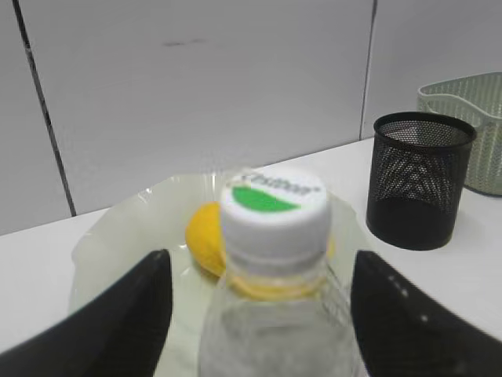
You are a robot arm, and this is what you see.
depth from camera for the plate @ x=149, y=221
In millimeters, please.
338

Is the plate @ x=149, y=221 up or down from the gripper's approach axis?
down

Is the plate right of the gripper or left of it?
left

